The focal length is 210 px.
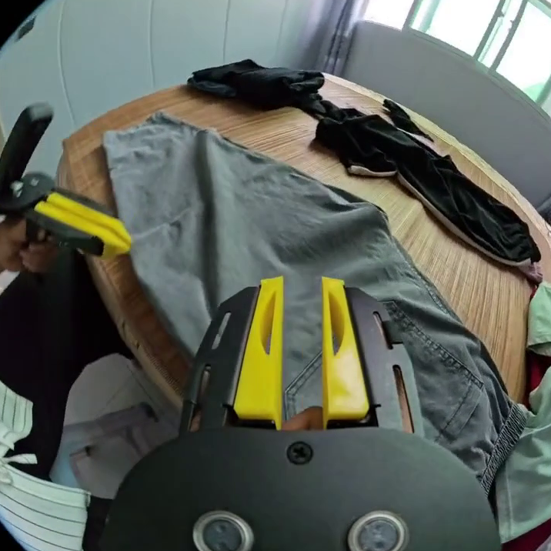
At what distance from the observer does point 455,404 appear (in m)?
0.195

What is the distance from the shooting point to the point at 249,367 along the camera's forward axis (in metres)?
0.072

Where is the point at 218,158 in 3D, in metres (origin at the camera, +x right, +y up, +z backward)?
(-0.133, 0.259, -0.438)

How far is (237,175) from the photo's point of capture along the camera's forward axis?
0.409m

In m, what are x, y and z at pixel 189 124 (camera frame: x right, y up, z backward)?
(-0.268, 0.448, -0.534)

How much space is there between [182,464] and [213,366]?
36 millimetres

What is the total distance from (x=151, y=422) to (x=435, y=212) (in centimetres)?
122.3

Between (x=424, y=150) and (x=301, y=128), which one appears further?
(x=301, y=128)

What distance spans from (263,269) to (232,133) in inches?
17.82

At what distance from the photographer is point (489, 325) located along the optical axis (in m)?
0.300

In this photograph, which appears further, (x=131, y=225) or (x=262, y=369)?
(x=131, y=225)

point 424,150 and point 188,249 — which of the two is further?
point 424,150

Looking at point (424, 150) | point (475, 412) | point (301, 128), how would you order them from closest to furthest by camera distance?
point (475, 412)
point (424, 150)
point (301, 128)

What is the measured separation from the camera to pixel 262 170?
1.382 ft

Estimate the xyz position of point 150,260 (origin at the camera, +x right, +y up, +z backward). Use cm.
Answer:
(-18.8, 2.4, -29.6)

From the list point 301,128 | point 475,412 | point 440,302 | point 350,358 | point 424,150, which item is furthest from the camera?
point 301,128

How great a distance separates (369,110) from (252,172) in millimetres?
861

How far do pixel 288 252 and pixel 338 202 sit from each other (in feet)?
0.482

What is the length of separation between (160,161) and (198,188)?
6.59 inches

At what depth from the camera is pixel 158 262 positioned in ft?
0.974

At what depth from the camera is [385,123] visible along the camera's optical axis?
1.587ft

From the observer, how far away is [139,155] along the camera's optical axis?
44.6cm

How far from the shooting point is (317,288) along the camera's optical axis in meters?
0.294
